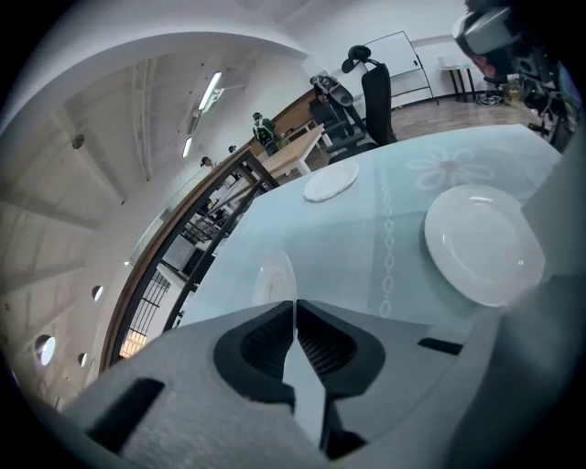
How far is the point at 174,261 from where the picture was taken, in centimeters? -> About 475.2 cm
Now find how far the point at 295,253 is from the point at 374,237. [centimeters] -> About 13.2 cm
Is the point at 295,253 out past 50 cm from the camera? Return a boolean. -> False
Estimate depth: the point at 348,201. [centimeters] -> About 24.7 cm
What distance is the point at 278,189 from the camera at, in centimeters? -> About 52.8 cm
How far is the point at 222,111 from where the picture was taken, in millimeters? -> About 3418 mm
